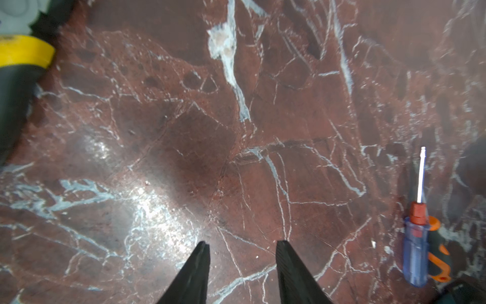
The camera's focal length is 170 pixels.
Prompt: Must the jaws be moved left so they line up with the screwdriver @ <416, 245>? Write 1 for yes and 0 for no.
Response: 0

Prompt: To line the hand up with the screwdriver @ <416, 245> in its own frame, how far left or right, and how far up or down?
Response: right: 19.8 centimetres and down: 8.9 centimetres

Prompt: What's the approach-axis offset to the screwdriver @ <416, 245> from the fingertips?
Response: around 6.5 centimetres

